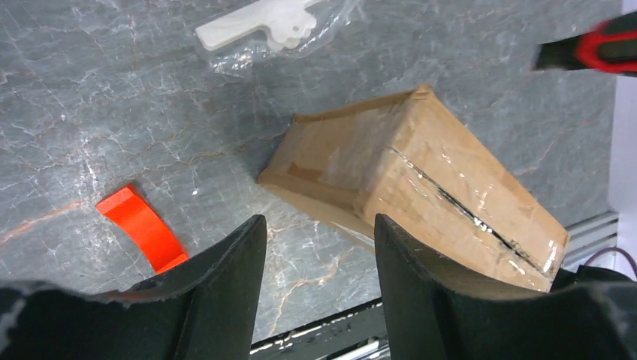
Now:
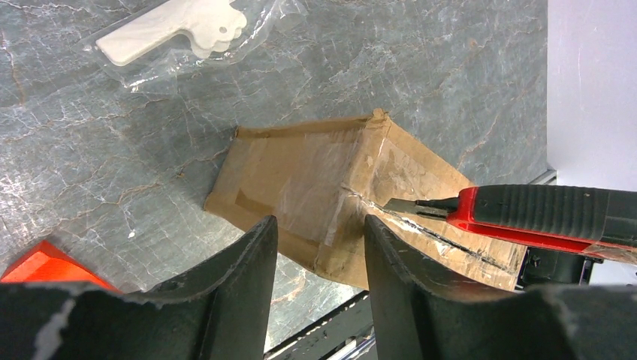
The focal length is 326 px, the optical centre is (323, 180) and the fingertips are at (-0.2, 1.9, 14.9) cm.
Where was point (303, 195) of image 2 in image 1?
[350, 157]
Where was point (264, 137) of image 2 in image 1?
[320, 120]
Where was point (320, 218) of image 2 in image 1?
[363, 171]
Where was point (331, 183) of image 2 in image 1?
[376, 144]
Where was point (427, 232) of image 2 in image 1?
[461, 207]
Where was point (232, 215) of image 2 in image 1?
[283, 182]
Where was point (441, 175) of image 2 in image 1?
[477, 156]
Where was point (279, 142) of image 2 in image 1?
[333, 121]
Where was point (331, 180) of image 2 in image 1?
[376, 142]
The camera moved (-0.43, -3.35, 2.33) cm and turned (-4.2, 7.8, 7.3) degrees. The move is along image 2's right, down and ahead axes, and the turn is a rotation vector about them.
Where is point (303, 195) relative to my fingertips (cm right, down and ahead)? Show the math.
In image 1: (350, 157)
Lens distortion: small
Corrected for the turn = (350, 157) rotated by (4.2, -7.8, -7.3) degrees = (301, 132)
Shift in y = 132 − 195 = -63 px
Pixels from centre = 132 − 180 = -48 px
Depth = (focal length × move down − pixels from centre × move ahead) ÷ shift = (326 × (-3.35) − (-48) × 2.33) ÷ (-63) = (-1092.1 − (-111.84)) ÷ (-63) = -980.26 ÷ (-63) = 15.6 cm
Right of the camera = (x − centre x) × depth ÷ focal length = (303 − 323) × 15.6 ÷ 326 = -1.0 cm
Down from the camera = (y − centre y) × depth ÷ focal length = (195 − 180) × 15.6 ÷ 326 = 0.7 cm
From the fingertips = (right, down, depth) − fingertips = (-1.0, 0.7, 15.6) − (-0.2, 1.9, 14.9) = (-0.8, -1.2, 0.7) cm
Is that point where the fingertips would close? maybe
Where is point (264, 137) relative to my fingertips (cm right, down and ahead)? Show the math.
In image 1: (320, 120)
Lens distortion: small
Corrected for the turn = (320, 120) rotated by (4.2, -7.8, -7.3) degrees = (266, 98)
Shift in y = 98 − 137 = -39 px
Pixels from centre = 98 − 180 = -82 px
Depth = (focal length × move down − pixels from centre × move ahead) ÷ shift = (326 × (-3.35) − (-82) × 2.33) ÷ (-39) = (-1092.1 − (-191.06)) ÷ (-39) = -901.04 ÷ (-39) = 23.1 cm
Right of the camera = (x − centre x) × depth ÷ focal length = (264 − 323) × 23.1 ÷ 326 = -4.2 cm
Down from the camera = (y − centre y) × depth ÷ focal length = (137 − 180) × 23.1 ÷ 326 = -3.0 cm
From the fingertips = (right, down, depth) − fingertips = (-4.2, -3.0, 23.1) − (-0.2, 1.9, 14.9) = (-4.0, -4.9, 8.2) cm
Is that point where the fingertips would close? no
